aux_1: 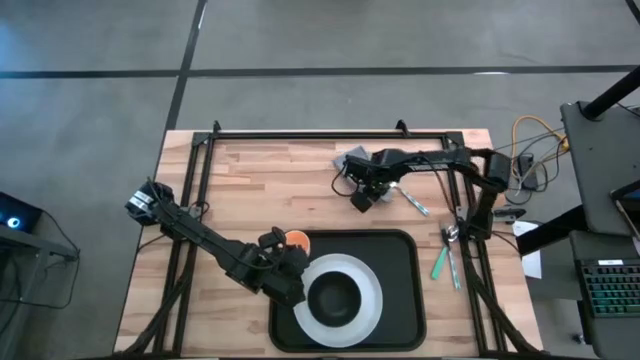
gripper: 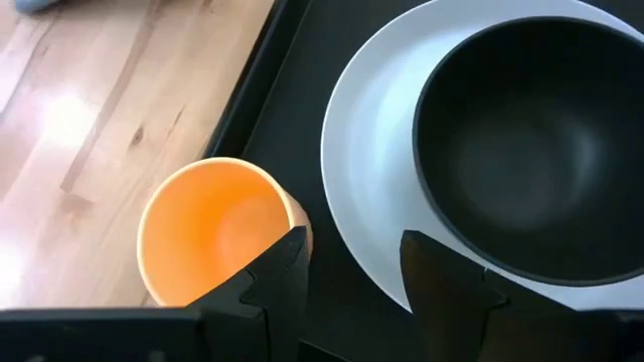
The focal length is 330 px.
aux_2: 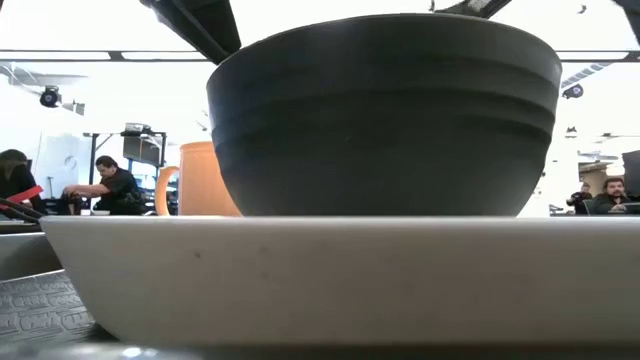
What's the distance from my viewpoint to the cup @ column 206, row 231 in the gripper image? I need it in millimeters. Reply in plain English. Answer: Close to 246 mm.
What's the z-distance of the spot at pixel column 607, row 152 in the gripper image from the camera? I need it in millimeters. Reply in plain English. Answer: About 224 mm from the camera.
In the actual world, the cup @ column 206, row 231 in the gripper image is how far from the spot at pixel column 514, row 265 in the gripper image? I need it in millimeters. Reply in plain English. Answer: About 205 mm.
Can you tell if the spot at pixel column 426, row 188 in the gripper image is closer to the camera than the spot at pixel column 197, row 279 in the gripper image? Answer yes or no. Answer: Yes
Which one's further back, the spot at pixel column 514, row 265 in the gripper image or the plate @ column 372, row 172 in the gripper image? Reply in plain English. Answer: Farther: the plate @ column 372, row 172 in the gripper image
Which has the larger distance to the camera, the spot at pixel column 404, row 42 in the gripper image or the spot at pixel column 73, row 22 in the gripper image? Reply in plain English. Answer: That's the spot at pixel column 73, row 22 in the gripper image.
